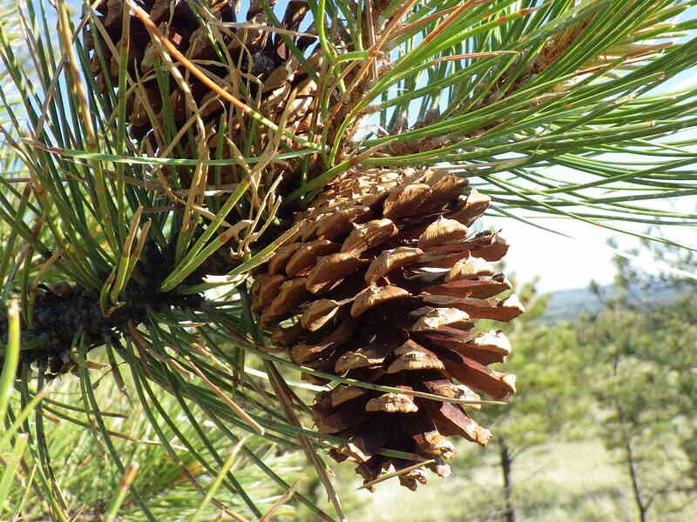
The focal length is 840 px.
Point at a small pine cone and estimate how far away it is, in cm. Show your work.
Position in the image: (394, 314)
Opposite edges: (378, 170), (412, 486)
Size in the image = sqrt((412 - 378)^2 + (486 - 170)^2) = 318 px
Real size ≈ 9.0 cm
Depth = focal length * real size / size in the image = 840 * 9.0 / 318 = 23.8 cm
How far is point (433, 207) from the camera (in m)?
0.240
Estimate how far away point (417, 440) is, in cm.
23.8
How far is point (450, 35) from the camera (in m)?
0.237
